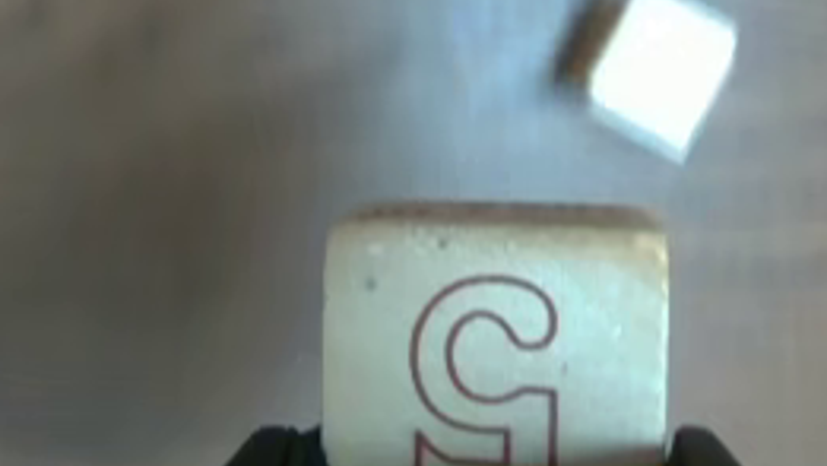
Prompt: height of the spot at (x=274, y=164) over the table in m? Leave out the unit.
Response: 0.000

